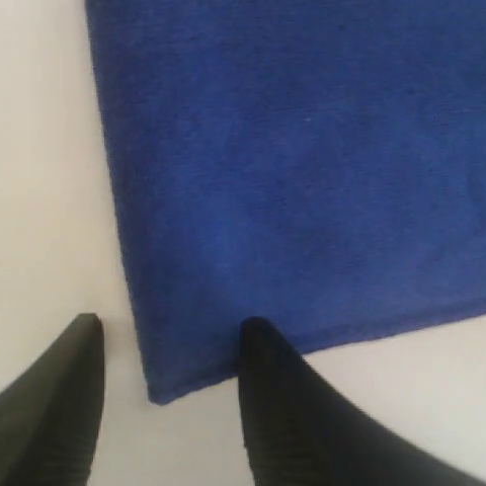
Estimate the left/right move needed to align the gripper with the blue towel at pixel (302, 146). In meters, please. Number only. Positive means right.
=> 0.034
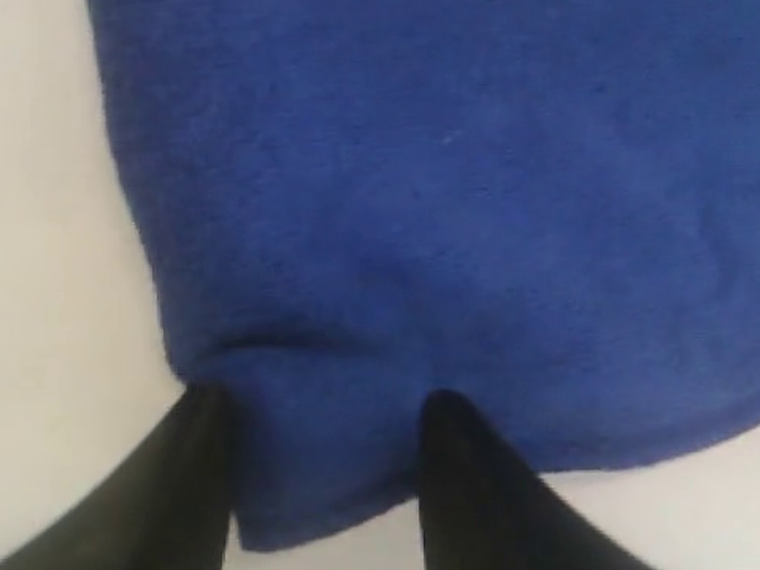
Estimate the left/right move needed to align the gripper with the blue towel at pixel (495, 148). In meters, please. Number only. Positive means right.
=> 0.029
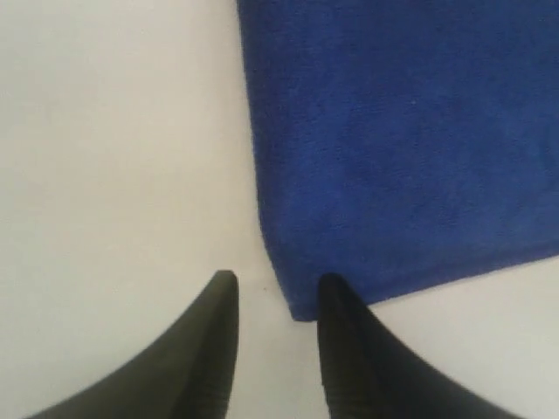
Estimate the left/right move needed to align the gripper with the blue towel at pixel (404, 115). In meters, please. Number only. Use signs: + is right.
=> 0.042
